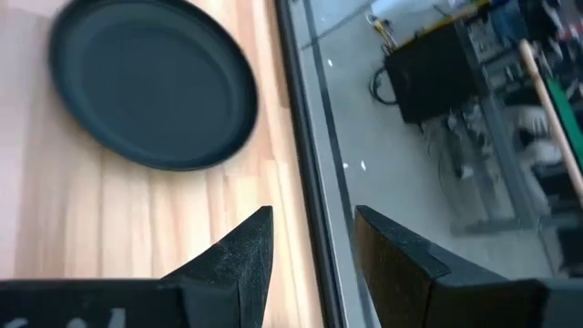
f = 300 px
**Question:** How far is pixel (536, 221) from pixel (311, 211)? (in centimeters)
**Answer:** 239.8 cm

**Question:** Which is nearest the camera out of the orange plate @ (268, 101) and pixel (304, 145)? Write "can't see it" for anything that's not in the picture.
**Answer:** can't see it

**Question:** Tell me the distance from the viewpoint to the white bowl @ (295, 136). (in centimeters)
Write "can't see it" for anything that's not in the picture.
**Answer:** can't see it

